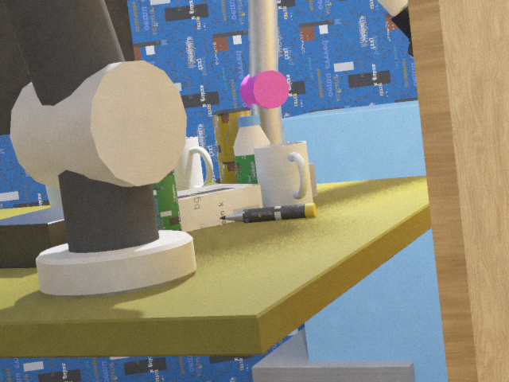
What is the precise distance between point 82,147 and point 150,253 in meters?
0.107

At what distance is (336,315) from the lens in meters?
3.022

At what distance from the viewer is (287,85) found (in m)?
1.488

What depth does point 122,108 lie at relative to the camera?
895 mm

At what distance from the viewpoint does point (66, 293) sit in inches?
35.58

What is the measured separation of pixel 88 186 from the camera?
3.002 ft

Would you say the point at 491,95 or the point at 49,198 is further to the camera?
the point at 49,198

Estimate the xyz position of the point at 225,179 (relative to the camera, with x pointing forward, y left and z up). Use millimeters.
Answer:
(1431, 40, 16)

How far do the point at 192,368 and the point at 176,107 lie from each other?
3.059m

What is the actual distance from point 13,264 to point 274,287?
392 mm

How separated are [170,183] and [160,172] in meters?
0.227

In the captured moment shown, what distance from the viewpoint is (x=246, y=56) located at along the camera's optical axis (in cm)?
381.1

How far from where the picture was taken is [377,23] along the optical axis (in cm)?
383.1

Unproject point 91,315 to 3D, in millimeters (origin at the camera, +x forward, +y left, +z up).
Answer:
(825, 128, -98)

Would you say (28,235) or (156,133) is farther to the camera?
(28,235)

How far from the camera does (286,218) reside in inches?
49.04

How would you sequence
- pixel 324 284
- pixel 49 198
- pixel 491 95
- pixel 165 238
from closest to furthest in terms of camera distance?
pixel 491 95
pixel 324 284
pixel 165 238
pixel 49 198
